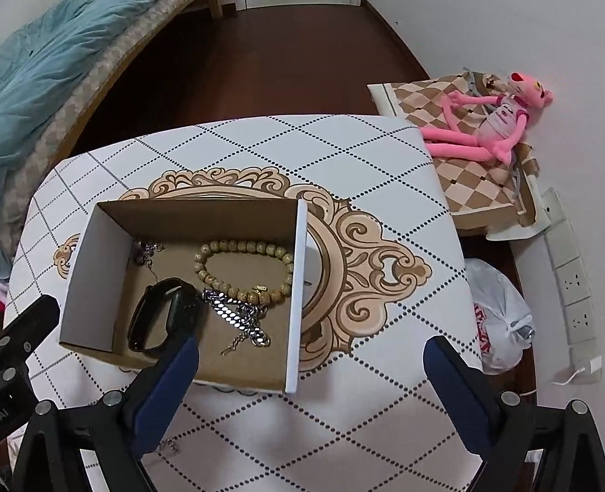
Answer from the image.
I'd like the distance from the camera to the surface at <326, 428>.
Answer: around 180 millimetres
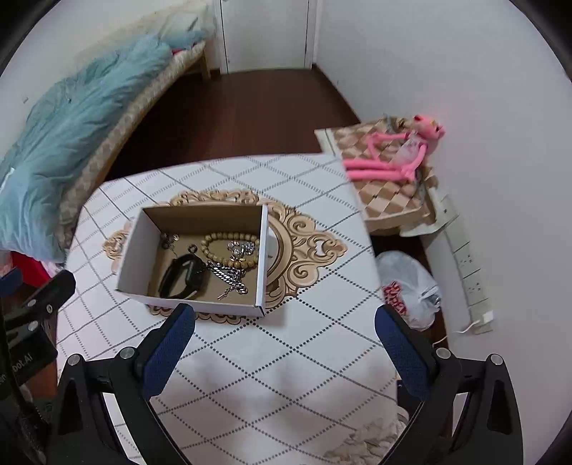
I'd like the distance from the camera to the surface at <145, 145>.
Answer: around 1105 millimetres
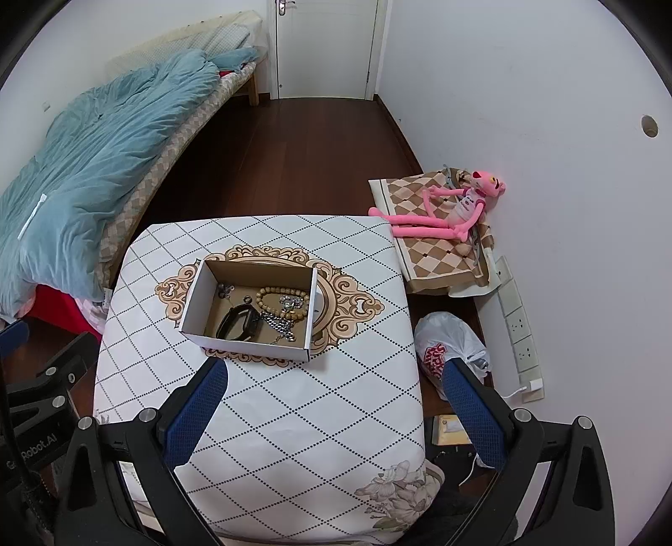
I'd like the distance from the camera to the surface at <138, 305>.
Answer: around 380 millimetres
